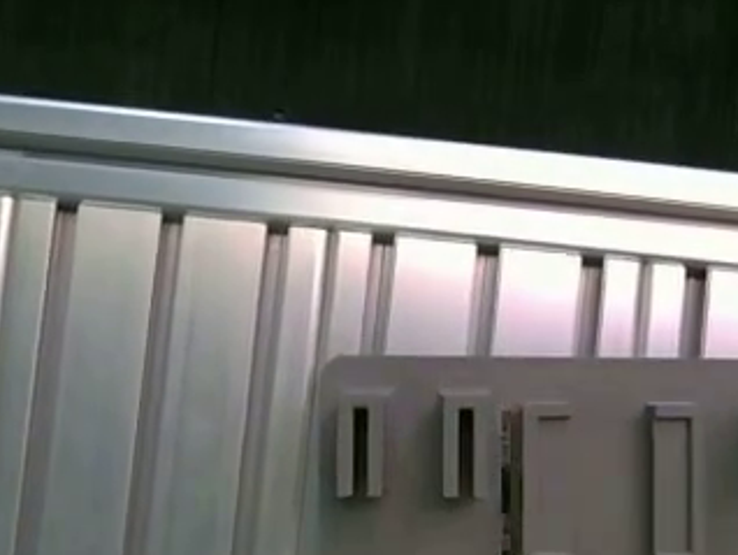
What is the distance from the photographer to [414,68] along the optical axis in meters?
1.195

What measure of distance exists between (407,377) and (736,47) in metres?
1.016

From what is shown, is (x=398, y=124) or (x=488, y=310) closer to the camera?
(x=488, y=310)

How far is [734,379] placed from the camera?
32.8cm

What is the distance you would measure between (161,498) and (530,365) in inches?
5.66

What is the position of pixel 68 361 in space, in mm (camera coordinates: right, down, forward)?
(-110, 31, 348)

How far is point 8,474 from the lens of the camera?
13.52 inches

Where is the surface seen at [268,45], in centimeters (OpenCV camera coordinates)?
(-12.4, -29.0, 121.3)

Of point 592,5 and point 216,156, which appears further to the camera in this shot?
point 592,5

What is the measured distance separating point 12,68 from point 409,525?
3.537 feet

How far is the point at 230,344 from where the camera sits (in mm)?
346

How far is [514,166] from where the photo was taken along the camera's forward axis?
34.9 centimetres

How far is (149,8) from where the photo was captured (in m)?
1.232

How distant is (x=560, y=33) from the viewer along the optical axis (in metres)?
1.191

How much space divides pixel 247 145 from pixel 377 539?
15.4 centimetres

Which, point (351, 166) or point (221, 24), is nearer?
point (351, 166)

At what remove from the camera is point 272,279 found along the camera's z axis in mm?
353
